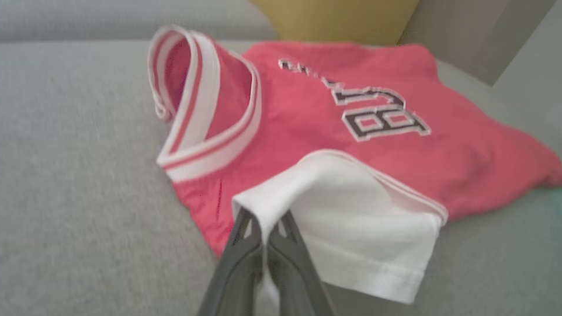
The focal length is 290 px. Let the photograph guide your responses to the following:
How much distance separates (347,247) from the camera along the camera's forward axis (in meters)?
0.123

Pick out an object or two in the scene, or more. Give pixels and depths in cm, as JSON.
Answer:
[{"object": "pinched sleeve", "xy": [357, 228], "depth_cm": 12.6}]

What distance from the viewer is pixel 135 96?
0.224m

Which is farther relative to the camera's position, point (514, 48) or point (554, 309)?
point (514, 48)

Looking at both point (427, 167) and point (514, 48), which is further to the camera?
point (514, 48)

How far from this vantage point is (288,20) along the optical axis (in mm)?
661

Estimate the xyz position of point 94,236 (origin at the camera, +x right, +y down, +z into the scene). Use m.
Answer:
(-0.092, 0.039, 0.133)

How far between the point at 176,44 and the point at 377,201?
144 millimetres

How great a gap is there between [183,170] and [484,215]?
23.6cm

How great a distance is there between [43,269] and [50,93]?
0.487ft

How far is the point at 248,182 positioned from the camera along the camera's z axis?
178mm

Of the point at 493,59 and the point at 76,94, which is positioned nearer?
the point at 76,94

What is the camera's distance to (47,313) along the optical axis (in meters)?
0.105

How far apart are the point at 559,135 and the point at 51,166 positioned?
0.652m

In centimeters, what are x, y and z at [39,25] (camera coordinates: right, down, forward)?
(-35.0, -19.3, 39.3)

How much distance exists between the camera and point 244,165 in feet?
0.603

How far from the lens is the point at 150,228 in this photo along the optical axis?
0.144 meters

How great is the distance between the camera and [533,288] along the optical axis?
20.3 cm
